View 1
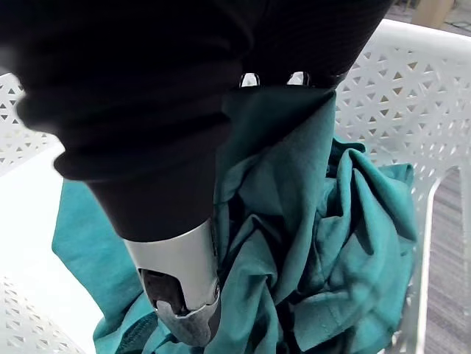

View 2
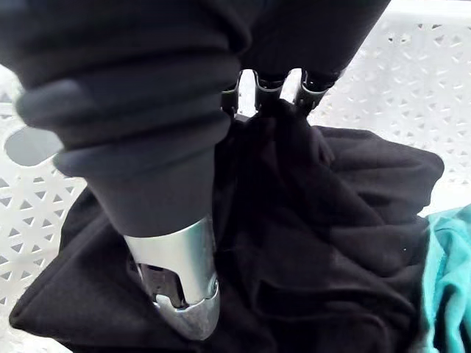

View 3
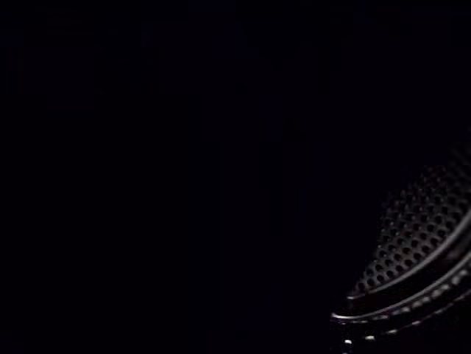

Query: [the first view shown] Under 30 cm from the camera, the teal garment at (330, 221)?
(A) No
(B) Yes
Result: B
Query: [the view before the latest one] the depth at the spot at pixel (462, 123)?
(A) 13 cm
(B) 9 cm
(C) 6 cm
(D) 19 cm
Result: D
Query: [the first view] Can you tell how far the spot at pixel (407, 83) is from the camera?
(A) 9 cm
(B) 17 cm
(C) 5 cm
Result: B
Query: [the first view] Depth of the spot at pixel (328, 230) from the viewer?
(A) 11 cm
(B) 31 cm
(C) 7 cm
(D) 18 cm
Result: A
